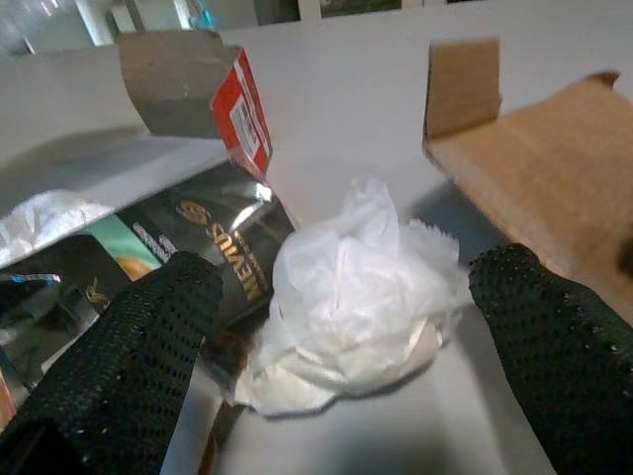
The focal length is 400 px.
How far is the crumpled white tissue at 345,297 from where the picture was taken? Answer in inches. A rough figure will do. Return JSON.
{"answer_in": 4}
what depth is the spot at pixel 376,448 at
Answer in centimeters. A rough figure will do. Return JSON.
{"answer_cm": 10}
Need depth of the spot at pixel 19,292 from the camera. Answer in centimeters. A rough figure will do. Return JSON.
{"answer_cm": 9}
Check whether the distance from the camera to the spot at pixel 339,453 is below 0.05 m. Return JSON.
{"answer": false}
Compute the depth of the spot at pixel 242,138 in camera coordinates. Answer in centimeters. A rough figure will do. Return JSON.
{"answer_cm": 19}
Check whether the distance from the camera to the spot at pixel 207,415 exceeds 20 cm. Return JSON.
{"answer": false}
